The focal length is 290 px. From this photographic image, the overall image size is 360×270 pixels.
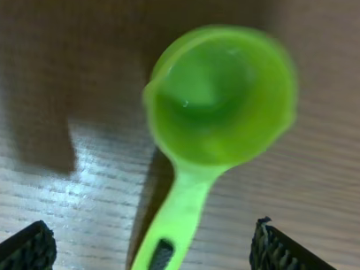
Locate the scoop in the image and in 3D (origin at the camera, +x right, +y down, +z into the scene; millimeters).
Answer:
[220,93], at (15, -16, 113)

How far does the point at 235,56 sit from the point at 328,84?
0.153ft

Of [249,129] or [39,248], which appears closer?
[39,248]

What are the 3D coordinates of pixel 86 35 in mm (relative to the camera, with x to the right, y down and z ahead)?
(-33, -35, 99)

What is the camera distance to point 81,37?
9.9 cm

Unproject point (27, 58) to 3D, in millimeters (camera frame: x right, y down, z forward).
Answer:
(-54, -27, 98)

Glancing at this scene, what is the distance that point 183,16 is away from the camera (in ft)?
0.341

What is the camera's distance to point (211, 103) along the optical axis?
0.373 feet

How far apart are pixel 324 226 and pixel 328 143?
0.049 metres

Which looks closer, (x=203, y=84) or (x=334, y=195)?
(x=203, y=84)

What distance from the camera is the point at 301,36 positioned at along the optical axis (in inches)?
4.57

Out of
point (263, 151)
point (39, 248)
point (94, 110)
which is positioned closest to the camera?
point (39, 248)

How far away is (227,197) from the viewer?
0.452 feet

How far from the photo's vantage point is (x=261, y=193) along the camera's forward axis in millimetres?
141

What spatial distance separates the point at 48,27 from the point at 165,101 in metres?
0.048

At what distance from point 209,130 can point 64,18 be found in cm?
6.6

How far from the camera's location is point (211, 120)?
11.4 centimetres

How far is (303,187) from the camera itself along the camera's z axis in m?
0.145
